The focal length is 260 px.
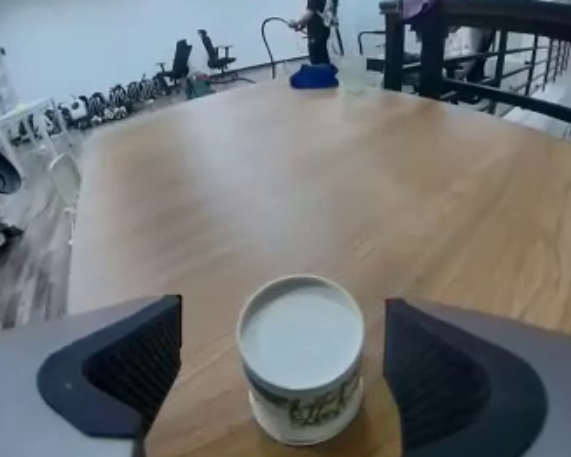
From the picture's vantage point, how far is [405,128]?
1.556 feet

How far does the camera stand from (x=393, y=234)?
0.274 meters

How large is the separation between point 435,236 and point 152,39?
614.1 centimetres

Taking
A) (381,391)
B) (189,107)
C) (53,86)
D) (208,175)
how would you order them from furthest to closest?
(53,86), (189,107), (208,175), (381,391)

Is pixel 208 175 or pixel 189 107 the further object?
pixel 189 107

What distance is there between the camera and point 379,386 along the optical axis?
0.557 ft

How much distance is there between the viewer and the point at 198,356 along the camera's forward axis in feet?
0.640

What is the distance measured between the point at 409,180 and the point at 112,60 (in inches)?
238.64

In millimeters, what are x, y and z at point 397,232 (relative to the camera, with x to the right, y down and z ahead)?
(120, 7, 276)

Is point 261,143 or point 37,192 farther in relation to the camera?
point 37,192

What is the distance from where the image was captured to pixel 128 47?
3.976 meters

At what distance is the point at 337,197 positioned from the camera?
1.083 feet

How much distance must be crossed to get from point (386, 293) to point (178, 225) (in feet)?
0.799

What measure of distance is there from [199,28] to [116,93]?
2289 mm

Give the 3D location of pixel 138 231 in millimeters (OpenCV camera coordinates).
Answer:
(-185, 9, 310)

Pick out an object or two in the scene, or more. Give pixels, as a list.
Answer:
- cup (302, 358)

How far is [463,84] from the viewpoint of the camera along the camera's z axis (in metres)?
0.606

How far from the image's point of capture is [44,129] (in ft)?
7.208
